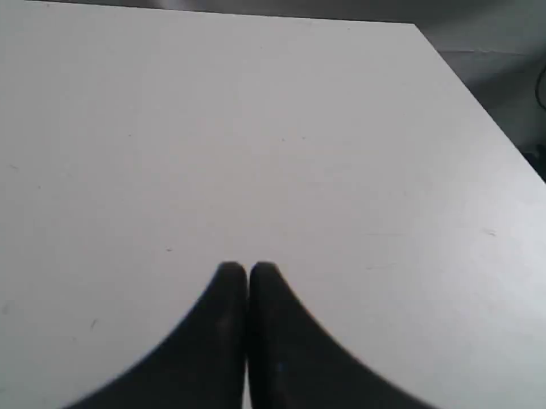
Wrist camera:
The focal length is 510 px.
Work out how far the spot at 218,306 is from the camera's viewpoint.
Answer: 9.3 cm.
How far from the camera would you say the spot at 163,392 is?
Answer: 6.4 cm.
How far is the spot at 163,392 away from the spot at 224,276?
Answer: 4.7 cm.
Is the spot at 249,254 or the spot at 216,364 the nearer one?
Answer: The spot at 216,364.
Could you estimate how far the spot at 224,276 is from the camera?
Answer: 11.0 cm.
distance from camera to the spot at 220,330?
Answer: 8.5 cm.
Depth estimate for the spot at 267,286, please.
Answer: 10.4 cm.
